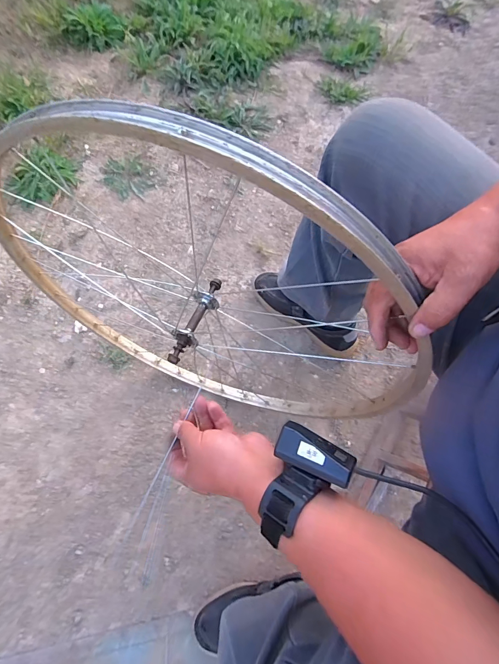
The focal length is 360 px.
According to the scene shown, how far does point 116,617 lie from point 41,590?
138 millimetres

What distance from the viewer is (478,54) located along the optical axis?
112.2 cm

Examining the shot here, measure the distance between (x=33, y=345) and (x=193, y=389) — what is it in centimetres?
37.3

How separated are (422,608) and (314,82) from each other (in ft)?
4.143

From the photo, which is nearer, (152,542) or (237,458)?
(237,458)

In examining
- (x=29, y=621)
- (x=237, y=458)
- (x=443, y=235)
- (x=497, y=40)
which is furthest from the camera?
(x=497, y=40)

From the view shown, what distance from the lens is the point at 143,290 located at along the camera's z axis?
851mm

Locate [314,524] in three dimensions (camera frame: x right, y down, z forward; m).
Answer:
(0.052, 0.157, 0.302)

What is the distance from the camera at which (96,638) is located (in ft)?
1.999

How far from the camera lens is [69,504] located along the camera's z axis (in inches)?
26.66

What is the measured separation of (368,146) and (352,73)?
93.5 cm

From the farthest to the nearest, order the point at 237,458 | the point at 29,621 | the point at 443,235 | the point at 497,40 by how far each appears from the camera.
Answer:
1. the point at 497,40
2. the point at 29,621
3. the point at 237,458
4. the point at 443,235

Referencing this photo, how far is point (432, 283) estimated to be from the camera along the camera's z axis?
12.27 inches

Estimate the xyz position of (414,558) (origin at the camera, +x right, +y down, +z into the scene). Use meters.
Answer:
(0.120, 0.166, 0.275)

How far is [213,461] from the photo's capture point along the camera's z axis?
36.7 centimetres

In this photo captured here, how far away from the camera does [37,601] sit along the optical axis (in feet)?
2.035

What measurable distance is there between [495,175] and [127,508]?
29.70 inches

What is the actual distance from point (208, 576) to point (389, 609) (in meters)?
0.507

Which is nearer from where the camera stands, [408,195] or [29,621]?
[408,195]

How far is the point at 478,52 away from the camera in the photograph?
112.4 centimetres

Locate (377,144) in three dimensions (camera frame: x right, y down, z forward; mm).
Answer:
(136, -202, 387)

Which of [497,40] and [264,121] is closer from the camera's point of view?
[264,121]

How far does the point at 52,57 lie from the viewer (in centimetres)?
108.8
